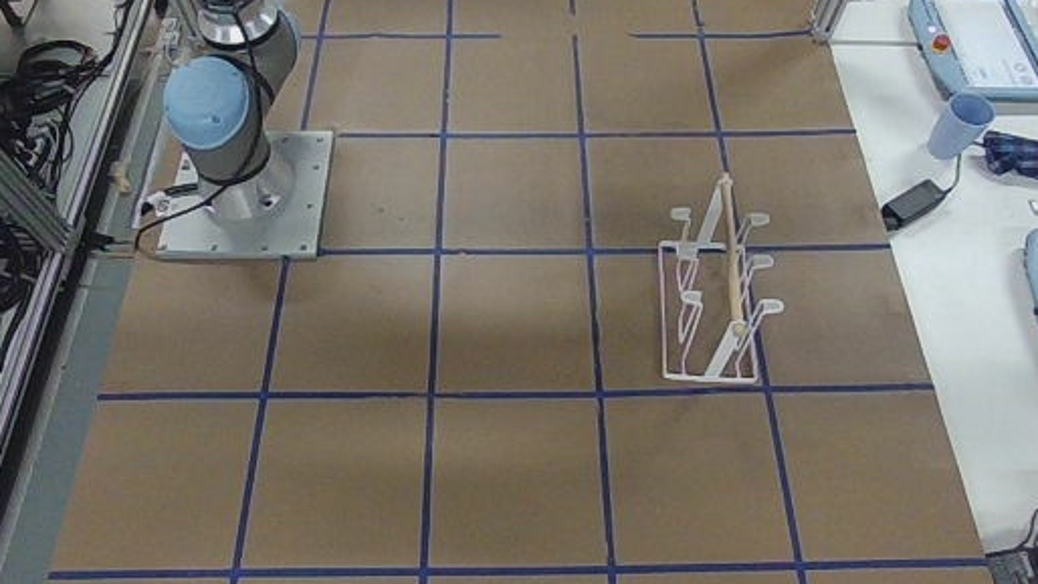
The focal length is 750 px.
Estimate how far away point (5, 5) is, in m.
2.377
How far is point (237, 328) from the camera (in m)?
1.118
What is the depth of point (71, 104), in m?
2.207
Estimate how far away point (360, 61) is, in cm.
138.6
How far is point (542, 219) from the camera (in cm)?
121.1
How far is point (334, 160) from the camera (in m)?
1.267
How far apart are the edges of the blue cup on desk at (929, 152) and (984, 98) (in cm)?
12.7
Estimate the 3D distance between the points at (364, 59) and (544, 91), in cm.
34.2
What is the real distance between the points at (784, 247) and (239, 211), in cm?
86.3
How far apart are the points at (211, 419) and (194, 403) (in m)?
0.035
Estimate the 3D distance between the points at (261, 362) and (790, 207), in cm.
86.6
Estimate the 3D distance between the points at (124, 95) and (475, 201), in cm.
157.8
